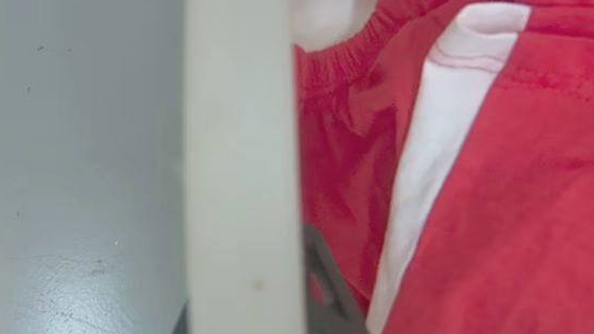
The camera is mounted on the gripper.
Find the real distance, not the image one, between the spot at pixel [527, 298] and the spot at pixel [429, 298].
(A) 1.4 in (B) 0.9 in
(B)
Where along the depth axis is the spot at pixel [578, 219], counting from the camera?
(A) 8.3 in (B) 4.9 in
(B)
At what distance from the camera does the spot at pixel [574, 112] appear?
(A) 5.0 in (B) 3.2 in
(A)
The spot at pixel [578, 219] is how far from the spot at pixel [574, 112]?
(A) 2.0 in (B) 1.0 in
(B)
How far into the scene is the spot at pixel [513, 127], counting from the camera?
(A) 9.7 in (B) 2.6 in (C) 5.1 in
(C)
